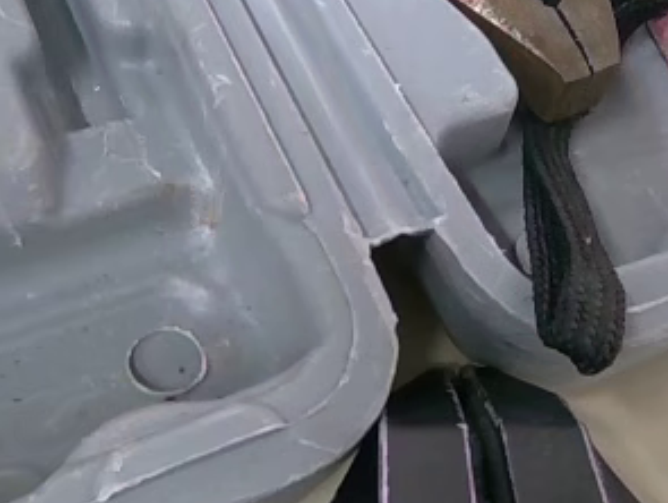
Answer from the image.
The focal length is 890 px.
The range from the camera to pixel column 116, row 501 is 6.8 cm.
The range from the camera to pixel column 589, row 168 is 11.5 cm.
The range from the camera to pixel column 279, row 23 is 10.2 cm.
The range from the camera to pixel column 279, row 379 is 7.6 cm.
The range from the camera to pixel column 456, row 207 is 9.0 cm.
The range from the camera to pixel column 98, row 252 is 9.9 cm.
